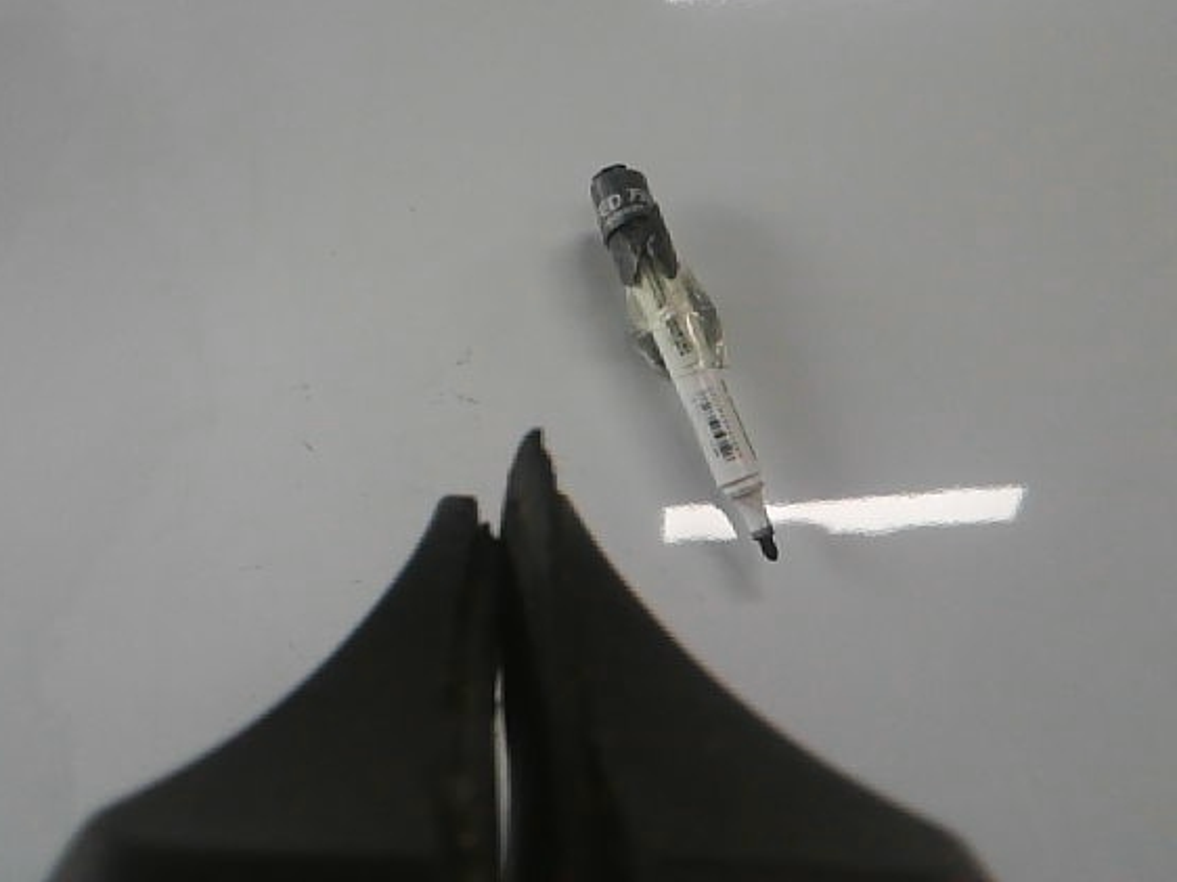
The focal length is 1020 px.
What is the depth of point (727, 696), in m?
0.08
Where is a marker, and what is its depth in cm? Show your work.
Position in the image: (671, 315)
Endpoints: (596, 176), (764, 492)
Span in pixels = √((764 − 596)² + (492 − 176)²) = 358 px
True span ≈ 11.6 cm
Distance from the camera = focal length × true span / span in pixels = 1020 × 11.6 / 358 = 33.1 cm
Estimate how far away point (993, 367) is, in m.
0.34
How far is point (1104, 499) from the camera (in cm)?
32.6
